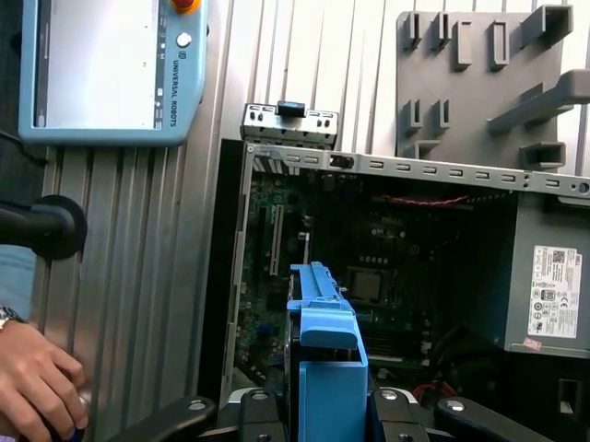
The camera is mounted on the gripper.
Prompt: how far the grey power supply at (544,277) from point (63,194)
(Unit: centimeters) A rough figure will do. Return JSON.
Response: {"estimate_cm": 55}

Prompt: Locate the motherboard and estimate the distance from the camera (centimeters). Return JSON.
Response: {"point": [369, 250], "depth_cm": 45}

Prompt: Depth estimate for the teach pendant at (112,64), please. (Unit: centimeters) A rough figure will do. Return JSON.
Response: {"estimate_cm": 44}

